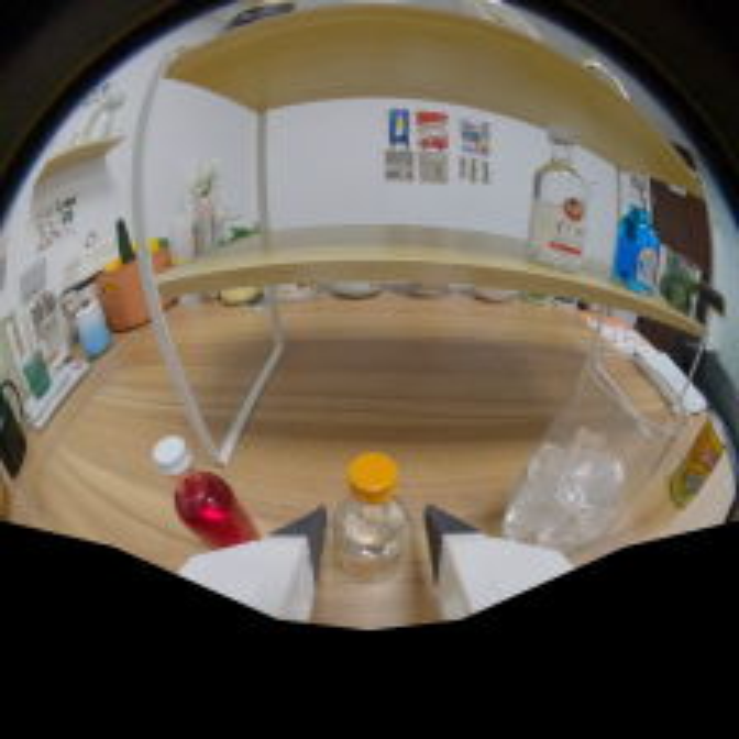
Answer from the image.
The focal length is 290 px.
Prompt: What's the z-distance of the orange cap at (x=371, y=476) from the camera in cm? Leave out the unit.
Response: 10.1

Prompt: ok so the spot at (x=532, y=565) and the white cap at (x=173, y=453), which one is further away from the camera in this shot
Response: white cap at (x=173, y=453)

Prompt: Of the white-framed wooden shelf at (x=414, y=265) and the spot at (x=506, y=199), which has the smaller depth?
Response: white-framed wooden shelf at (x=414, y=265)

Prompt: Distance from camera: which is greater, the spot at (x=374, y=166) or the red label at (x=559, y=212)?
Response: spot at (x=374, y=166)

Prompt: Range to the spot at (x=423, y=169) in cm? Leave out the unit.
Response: 149.3

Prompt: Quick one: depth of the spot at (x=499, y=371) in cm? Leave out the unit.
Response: 33.4

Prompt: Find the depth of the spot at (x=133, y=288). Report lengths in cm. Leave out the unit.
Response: 42.6

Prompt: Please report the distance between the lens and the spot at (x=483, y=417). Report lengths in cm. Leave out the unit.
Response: 26.6

